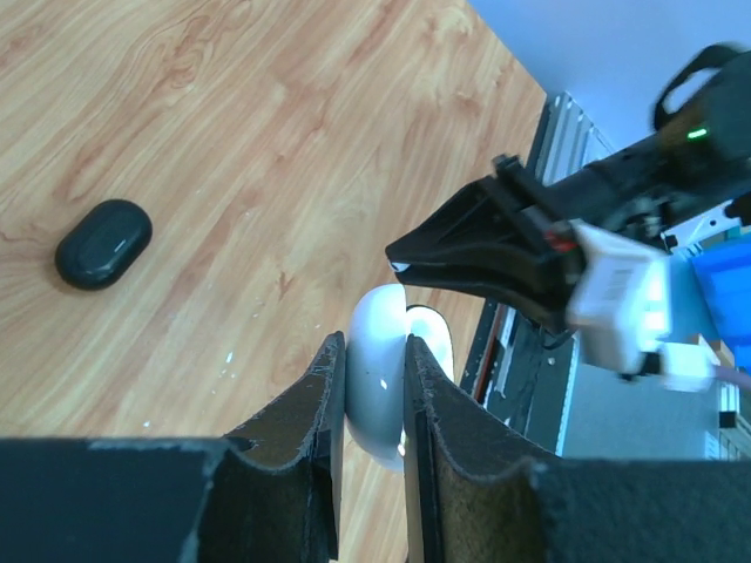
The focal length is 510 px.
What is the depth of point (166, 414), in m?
0.334
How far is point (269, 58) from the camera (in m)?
0.457
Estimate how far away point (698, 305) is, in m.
0.890
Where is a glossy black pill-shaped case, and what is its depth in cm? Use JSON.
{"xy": [101, 246], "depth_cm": 31.3}
